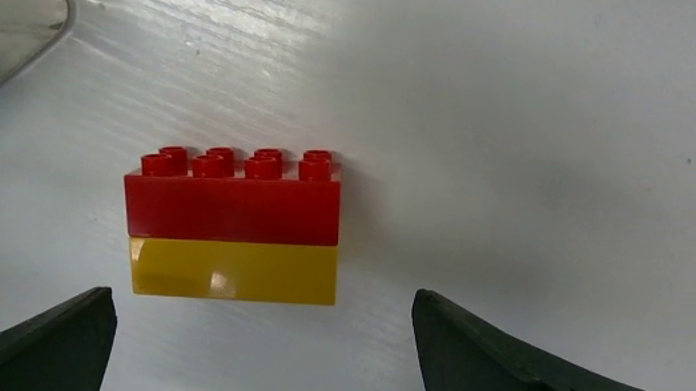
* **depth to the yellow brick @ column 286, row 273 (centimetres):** 16
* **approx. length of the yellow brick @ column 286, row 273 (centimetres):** 6
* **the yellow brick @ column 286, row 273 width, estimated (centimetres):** 2
